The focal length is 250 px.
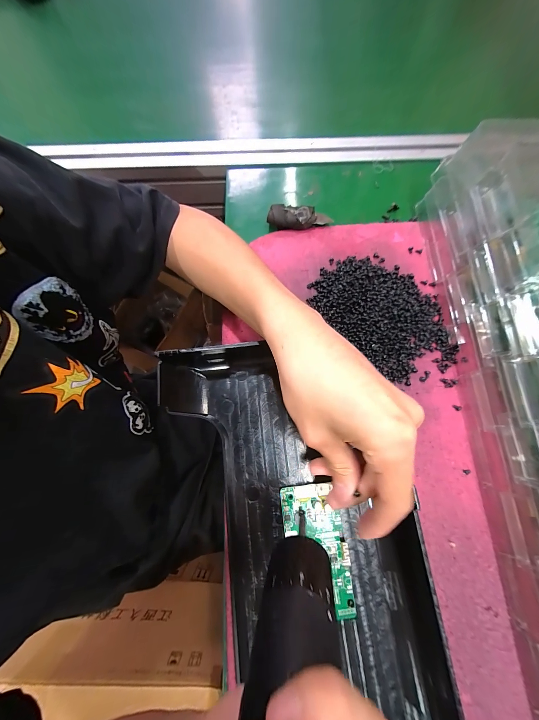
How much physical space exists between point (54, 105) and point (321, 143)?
495 mm

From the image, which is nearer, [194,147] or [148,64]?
[194,147]

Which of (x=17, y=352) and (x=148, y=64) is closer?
(x=17, y=352)

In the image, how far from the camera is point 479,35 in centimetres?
76.4

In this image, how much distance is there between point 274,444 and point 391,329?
0.514 ft

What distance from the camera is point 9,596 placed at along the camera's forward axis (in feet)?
0.60

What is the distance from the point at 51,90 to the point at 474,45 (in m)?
1.23

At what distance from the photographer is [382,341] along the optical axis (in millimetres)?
242

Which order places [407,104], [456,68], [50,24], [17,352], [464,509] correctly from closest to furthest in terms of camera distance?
[17,352] → [464,509] → [50,24] → [456,68] → [407,104]

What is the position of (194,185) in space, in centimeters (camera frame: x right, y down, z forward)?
(-10.5, -24.4, 34.8)

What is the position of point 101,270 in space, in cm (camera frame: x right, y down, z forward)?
(-15.5, -8.3, 22.9)

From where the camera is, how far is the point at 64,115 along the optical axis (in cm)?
44.7

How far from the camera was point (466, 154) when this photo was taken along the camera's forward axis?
0.24m

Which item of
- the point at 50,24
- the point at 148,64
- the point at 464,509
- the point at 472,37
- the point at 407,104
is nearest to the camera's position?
the point at 464,509

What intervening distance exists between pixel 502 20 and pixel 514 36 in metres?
0.09

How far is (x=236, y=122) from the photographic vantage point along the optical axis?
0.34 m

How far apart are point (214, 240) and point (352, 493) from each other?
0.745 feet

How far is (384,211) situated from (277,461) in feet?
1.01

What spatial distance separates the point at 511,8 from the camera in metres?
0.72

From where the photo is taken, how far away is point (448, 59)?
82.3 cm

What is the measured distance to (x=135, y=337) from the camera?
3.192ft

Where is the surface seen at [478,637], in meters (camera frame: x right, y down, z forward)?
(0.164, 0.217, 0.195)

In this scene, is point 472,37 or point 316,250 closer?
point 316,250
